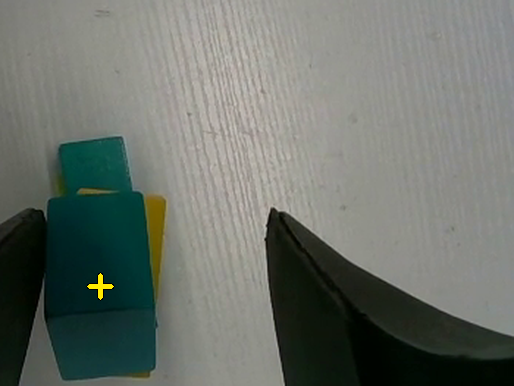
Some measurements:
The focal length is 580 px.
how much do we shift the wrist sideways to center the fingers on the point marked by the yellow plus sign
1.2 cm left, more or less.
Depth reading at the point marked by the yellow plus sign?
Around 13.4 cm.
